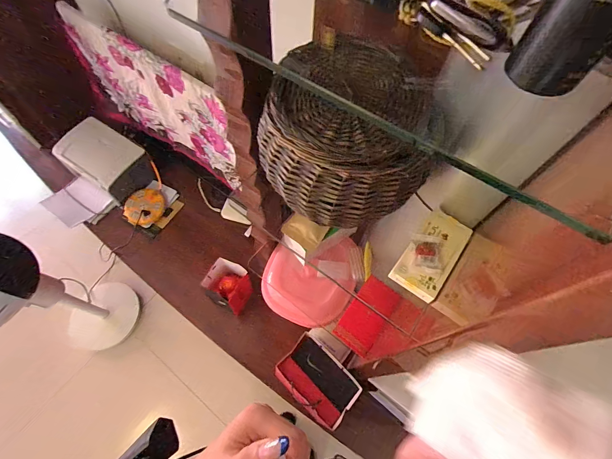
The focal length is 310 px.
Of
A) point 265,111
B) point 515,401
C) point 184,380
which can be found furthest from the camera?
point 184,380

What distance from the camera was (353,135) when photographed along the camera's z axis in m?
0.408

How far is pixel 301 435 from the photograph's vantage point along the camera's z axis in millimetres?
241

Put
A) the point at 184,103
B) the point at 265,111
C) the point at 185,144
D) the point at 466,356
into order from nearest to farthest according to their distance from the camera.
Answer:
the point at 466,356 → the point at 265,111 → the point at 184,103 → the point at 185,144

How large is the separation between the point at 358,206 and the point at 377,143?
0.085 meters

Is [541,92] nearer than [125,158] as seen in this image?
Yes

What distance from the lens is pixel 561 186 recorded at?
0.365m

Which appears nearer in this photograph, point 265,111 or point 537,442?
point 537,442

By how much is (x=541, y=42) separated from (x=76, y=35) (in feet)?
3.624

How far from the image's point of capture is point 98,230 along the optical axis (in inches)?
46.33

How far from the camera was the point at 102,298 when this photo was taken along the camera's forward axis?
1292mm

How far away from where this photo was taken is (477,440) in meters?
0.208

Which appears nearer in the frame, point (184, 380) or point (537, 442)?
point (537, 442)

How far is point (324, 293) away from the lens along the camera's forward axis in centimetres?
86.7

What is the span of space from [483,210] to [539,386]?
1.202 feet

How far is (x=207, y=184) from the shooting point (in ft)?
4.195

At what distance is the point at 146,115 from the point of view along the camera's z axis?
1101 mm

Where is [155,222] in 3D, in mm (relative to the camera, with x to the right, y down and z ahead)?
(-588, -27, 1186)

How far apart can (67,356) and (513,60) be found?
157.6 cm

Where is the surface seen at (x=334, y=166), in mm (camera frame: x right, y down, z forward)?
(35, -80, 392)

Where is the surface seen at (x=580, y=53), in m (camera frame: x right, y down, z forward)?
(0.175, -0.113, 0.205)

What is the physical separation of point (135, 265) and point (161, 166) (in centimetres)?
39.5

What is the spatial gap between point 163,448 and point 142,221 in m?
0.992
